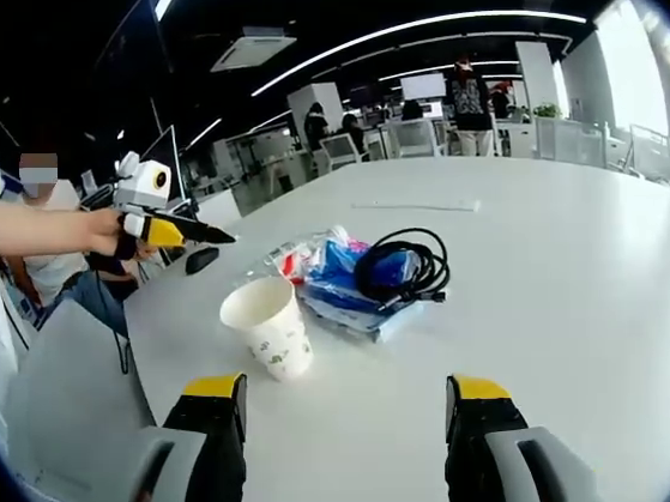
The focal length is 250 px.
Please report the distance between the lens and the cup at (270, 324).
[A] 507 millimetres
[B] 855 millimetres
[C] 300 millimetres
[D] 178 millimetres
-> D
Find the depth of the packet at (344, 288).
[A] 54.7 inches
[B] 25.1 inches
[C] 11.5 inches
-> C
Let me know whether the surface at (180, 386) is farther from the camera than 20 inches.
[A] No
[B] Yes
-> A
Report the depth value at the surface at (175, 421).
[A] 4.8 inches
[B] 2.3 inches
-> B
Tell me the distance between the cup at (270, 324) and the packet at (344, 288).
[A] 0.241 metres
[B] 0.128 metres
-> B
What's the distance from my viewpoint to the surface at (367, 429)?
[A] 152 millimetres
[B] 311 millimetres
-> A
